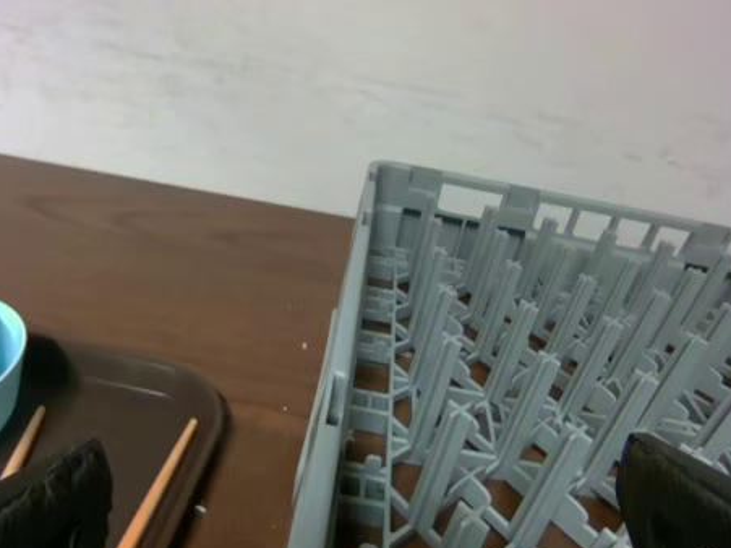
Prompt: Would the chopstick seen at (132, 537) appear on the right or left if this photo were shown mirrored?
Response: Right.

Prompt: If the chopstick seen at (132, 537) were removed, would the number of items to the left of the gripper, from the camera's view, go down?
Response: Yes.

